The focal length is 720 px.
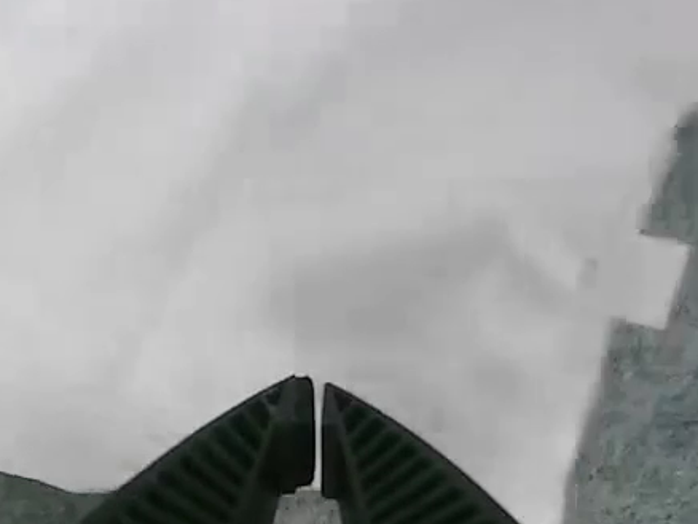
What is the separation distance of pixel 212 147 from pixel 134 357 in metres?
0.06

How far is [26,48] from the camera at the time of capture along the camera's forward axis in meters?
0.18

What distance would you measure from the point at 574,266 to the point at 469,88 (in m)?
0.06

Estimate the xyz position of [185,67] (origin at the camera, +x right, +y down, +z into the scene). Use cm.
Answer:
(-4.0, -4.8, 18.1)

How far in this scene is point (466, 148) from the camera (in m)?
0.19

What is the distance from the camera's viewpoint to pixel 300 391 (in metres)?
0.13

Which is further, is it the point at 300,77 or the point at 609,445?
the point at 609,445

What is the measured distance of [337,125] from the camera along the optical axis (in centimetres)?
18.6

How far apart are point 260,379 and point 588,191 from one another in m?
0.10

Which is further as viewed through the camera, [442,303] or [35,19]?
[442,303]

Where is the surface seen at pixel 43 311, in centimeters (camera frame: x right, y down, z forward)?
(-8.3, 1.3, 19.6)

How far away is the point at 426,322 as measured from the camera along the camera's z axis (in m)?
0.20

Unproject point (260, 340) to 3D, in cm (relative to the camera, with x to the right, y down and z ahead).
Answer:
(-2.5, 2.2, 20.2)

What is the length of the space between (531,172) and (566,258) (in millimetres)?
27

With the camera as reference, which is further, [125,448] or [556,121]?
[125,448]

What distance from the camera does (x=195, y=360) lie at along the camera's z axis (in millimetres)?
202

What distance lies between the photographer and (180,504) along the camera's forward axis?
0.312 feet

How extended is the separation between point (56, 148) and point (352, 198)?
0.08 meters

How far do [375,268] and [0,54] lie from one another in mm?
107

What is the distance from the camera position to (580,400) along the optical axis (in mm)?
213

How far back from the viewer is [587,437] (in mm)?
217
